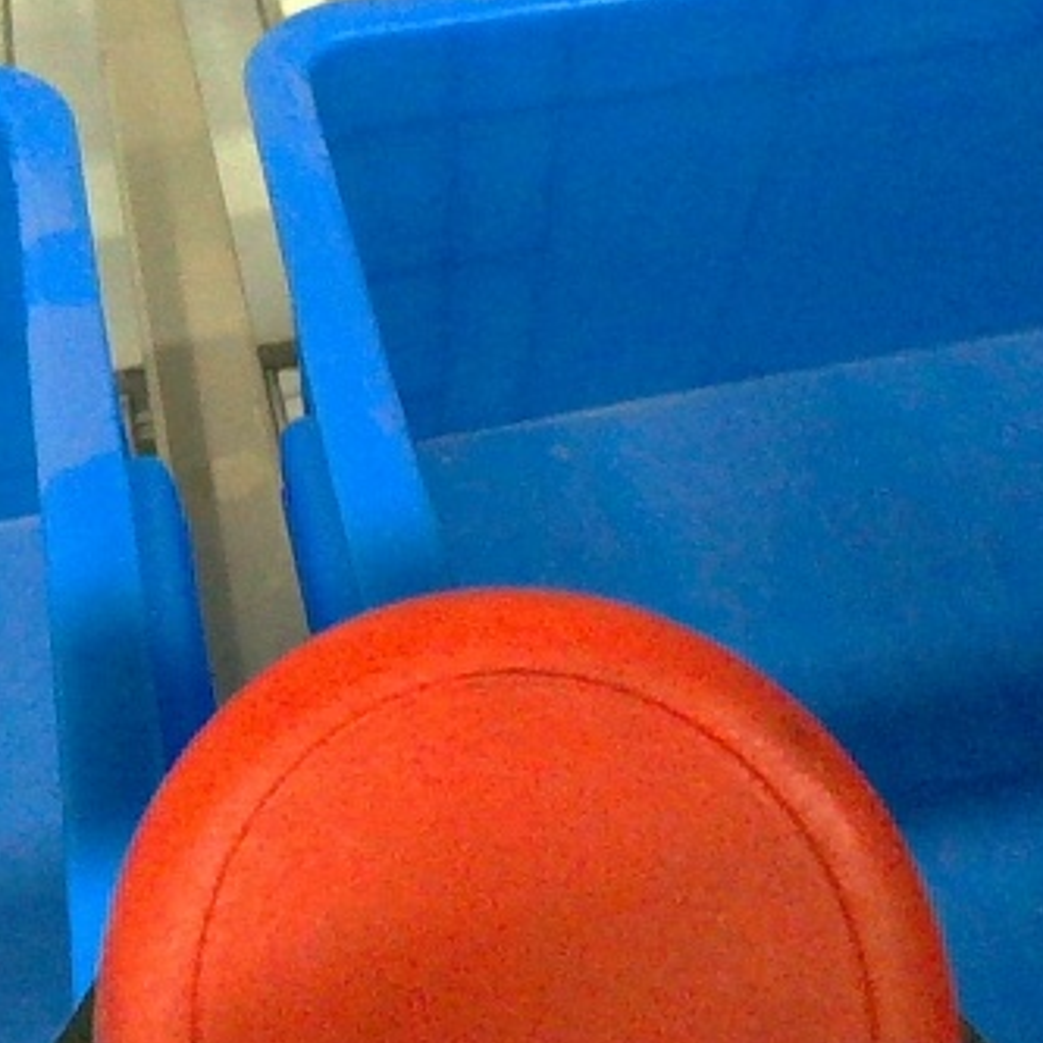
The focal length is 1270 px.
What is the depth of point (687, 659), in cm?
7.0
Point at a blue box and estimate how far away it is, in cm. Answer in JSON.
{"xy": [750, 192], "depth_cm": 35.7}
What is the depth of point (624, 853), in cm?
6.5
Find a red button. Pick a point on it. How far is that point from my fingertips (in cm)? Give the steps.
Where the fingertips would meet: at (459, 777), depth ≈ 10.0 cm
Red button: at (515, 906), depth ≈ 6.6 cm
Forward = object depth - fingertip depth = 6.6 - 10.0 = -3.4 cm
Right of the fingertips ≈ 0.0 cm
Down from the fingertips ≈ -0.1 cm
Straight-line distance = √(forward² + right² + down²) = √((-3.4)² + 0.0² + (-0.1)²) = 3.4 cm
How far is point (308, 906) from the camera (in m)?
0.065
